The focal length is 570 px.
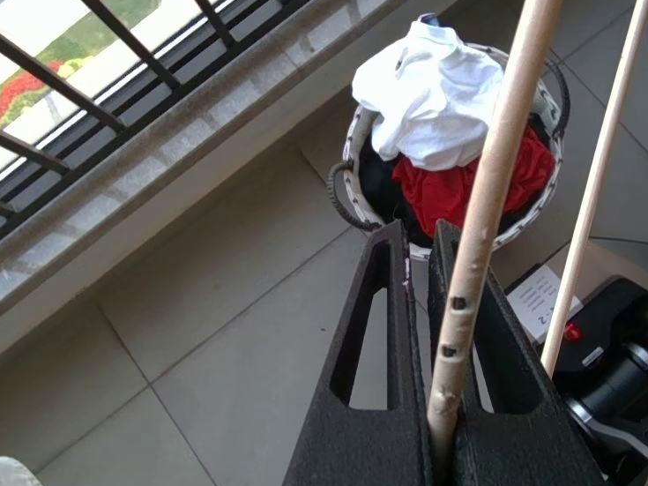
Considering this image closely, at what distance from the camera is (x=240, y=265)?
4.352 feet

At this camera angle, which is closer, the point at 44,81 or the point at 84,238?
the point at 44,81

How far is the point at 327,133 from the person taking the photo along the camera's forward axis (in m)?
1.338

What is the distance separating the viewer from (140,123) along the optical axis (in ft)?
3.519

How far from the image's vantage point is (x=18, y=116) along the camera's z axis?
95.5 centimetres

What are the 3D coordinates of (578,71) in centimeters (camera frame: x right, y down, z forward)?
(56.9, -38.4, 126.4)

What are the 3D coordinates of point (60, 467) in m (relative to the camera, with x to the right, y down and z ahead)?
(-0.591, 0.506, 1.321)

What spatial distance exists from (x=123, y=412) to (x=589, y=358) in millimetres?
992

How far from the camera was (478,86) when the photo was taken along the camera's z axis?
889 millimetres

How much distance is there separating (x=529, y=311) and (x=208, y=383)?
723 millimetres

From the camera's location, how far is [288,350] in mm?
1282

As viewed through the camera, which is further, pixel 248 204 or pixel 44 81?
pixel 248 204

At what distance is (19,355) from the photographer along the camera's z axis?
136.8 cm

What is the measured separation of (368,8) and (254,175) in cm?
45.6

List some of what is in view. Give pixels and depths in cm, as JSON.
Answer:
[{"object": "white woven laundry basket", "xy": [353, 177], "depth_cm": 99.0}, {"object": "white garment", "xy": [433, 93], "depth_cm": 87.0}]

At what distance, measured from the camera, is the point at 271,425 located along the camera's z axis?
126.5 cm

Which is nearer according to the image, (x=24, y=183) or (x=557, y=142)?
(x=557, y=142)

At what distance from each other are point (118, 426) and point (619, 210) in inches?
47.31
